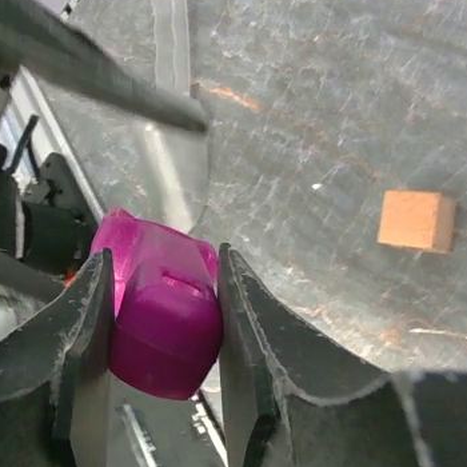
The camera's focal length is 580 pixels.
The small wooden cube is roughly four centimetres across.
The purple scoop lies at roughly twelve centimetres from the camera.
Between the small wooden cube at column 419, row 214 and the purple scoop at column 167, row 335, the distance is twenty-three centimetres.
